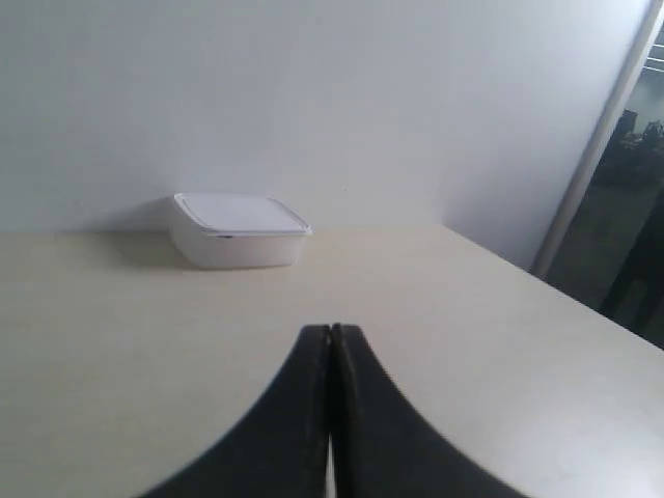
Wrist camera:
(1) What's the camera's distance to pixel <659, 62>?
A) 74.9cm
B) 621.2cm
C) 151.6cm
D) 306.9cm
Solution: C
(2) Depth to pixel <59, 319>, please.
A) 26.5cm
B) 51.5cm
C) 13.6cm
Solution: B
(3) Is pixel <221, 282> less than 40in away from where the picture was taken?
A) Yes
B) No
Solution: A
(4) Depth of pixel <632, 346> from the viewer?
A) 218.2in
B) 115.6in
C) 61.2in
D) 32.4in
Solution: D
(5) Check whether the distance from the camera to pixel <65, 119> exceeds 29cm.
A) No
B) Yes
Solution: B
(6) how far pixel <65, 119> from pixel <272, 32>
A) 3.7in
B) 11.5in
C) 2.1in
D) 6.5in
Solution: B
